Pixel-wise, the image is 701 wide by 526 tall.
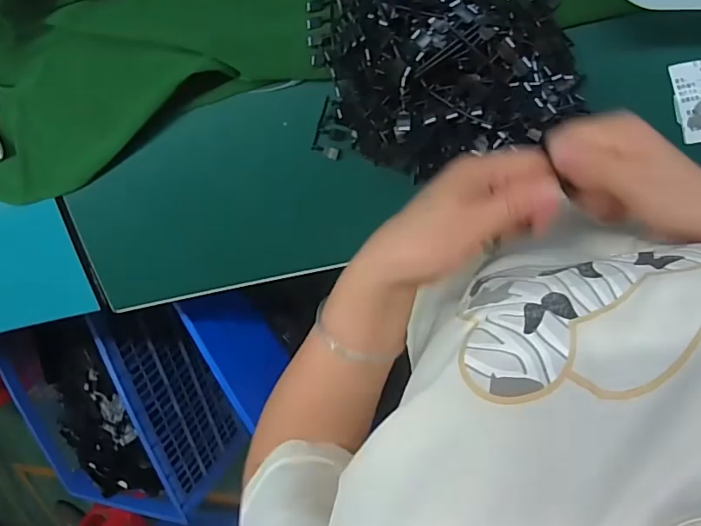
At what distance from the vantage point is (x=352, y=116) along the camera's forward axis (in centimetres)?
47.4

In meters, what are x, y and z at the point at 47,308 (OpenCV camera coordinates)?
(-0.597, 0.079, 0.933)

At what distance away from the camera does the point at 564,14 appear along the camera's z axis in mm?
392

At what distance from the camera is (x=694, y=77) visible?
1.199ft

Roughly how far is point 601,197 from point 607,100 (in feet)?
0.677

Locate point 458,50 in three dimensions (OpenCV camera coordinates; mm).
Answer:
(82, -158, 370)

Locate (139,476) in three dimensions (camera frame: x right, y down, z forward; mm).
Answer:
(-692, 700, 1566)

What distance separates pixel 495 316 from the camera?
0.223 meters

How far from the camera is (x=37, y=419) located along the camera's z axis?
1.633 m

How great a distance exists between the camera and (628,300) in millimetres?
197

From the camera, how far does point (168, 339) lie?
1511 mm

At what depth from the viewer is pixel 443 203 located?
0.880 feet

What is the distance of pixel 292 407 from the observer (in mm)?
339
